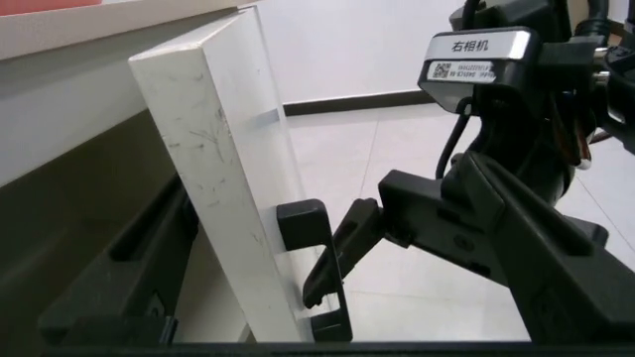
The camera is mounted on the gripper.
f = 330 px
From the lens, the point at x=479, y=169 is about 0.116m away.
